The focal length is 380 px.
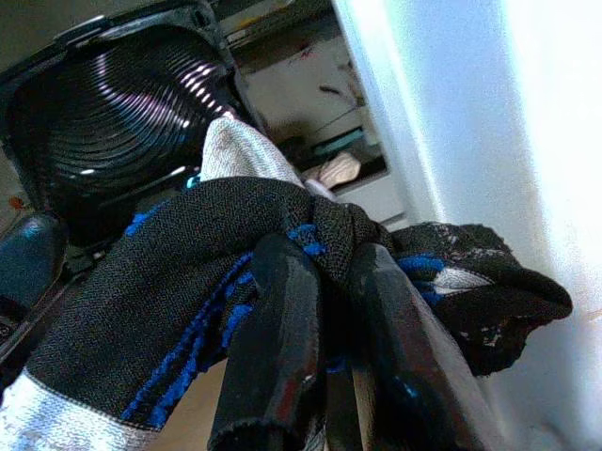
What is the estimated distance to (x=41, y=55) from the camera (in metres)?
0.65

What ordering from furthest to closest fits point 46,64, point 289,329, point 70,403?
point 46,64
point 70,403
point 289,329

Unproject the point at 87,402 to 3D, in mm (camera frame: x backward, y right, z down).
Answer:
(-91, -51, 44)

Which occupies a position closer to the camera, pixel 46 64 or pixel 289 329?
pixel 289 329

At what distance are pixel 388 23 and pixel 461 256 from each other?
240 millimetres

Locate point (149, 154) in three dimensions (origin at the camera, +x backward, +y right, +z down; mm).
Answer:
(-691, -275, -119)

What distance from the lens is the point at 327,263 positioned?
91 millimetres

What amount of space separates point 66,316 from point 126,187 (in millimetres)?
665

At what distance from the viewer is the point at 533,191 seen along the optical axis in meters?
0.20

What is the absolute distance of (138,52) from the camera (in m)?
0.65

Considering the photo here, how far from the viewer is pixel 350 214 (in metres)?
0.10

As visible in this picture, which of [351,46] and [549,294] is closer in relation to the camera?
[549,294]

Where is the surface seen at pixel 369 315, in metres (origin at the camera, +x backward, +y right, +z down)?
(-0.069, 0.012, 0.017)

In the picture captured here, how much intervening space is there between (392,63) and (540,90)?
0.14m

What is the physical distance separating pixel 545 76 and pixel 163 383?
0.20 m

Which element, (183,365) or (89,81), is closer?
(183,365)

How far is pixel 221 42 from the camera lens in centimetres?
69.0

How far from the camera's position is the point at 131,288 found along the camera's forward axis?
0.10 metres

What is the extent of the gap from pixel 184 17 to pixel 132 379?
695 millimetres

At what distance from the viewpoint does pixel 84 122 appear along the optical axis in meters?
0.67

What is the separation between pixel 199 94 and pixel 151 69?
0.09 m

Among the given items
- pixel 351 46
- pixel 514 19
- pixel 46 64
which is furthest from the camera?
pixel 46 64

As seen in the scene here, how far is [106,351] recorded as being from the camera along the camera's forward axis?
0.09 metres
